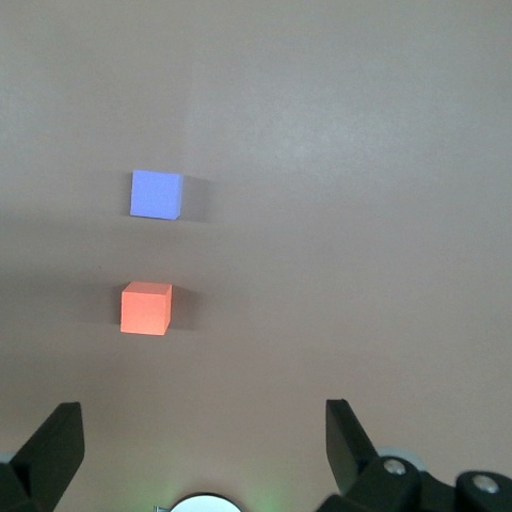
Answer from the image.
Tell me which way, left or right, the TCP should go for the sky-blue block at pixel <157, 191>.
A. left
B. right
A.
vertical distance from gripper axis to the sky-blue block at pixel <157, 191> (gripper frame)?
A. 10.2 centimeters down
B. 10.2 centimeters up
B.
Along the viewing direction, how far away is the sky-blue block at pixel <157, 191>?
A. 113.8 centimeters
B. 54.6 centimeters
B.
